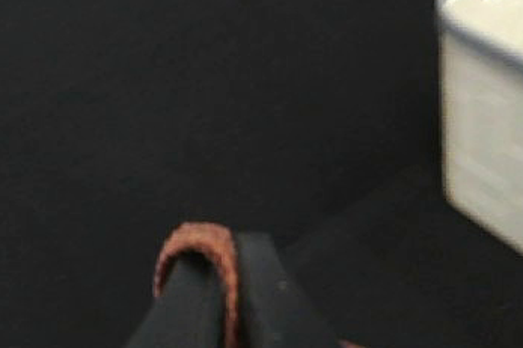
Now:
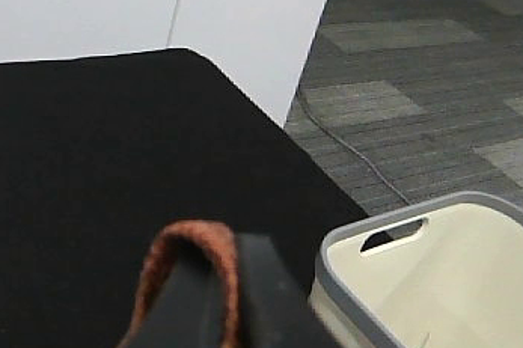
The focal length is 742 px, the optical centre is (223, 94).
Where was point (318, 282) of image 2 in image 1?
[448, 37]
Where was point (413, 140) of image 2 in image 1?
out of view
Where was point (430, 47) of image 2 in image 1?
out of view
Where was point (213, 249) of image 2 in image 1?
on the gripper
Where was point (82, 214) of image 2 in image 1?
[202, 51]
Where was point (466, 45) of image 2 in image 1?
out of view
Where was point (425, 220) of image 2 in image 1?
out of view
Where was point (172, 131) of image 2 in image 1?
out of view
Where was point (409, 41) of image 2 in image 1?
out of view
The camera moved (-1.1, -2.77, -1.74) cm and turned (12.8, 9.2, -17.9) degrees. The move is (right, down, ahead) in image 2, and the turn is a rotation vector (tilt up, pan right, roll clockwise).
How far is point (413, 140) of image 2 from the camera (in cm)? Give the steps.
In image 1: out of view, so can't triangulate
Depth by eye ≈ 267.3 cm
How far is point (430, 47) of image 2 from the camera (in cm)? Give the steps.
In image 1: out of view, so can't triangulate
Depth by eye ≈ 346.8 cm
